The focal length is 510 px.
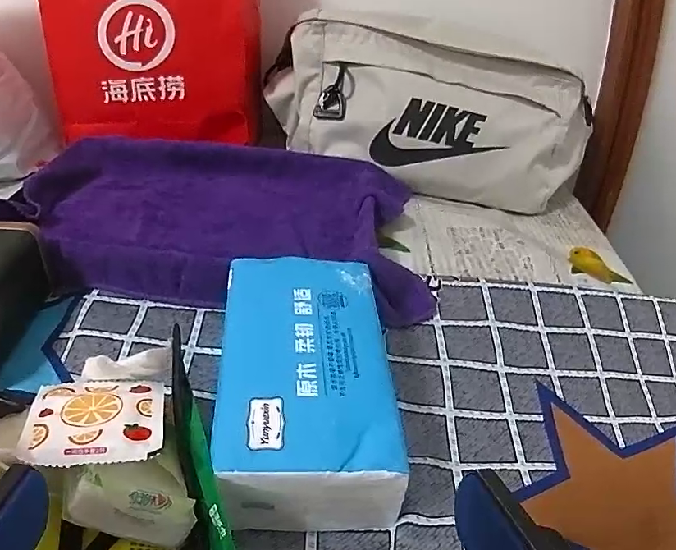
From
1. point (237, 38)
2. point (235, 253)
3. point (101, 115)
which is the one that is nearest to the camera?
point (235, 253)

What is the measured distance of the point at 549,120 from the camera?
506 mm

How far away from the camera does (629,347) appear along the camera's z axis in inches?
14.18

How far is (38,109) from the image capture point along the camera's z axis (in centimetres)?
50.6

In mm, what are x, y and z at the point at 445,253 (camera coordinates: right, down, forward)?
(98, -21, 452)

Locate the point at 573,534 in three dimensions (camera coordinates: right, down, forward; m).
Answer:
(0.137, 0.136, 0.232)

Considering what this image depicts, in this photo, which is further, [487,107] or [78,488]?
[487,107]

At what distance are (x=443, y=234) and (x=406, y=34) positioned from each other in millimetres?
213

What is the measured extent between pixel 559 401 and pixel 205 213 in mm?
339

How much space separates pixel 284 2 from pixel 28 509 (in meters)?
0.624

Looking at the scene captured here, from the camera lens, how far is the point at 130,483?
0.570 ft

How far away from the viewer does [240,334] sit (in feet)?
0.852

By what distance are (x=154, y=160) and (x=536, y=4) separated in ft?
1.753

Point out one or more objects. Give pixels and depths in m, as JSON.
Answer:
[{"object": "dark green packet", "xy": [210, 510], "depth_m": 0.184}]

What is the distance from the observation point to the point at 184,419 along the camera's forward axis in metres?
0.214

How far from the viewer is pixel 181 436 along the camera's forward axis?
207 millimetres

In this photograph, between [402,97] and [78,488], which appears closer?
[78,488]

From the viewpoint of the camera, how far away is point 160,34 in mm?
459
